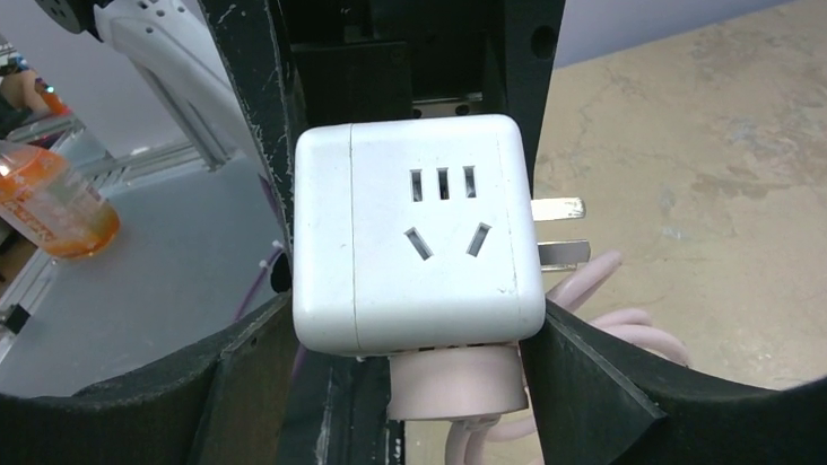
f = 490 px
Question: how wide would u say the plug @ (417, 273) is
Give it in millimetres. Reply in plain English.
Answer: In reality, the plug @ (417, 273) is 55 mm wide.

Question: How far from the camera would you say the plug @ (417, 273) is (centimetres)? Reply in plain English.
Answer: Measured from the camera, the plug @ (417, 273) is 10.9 cm away.

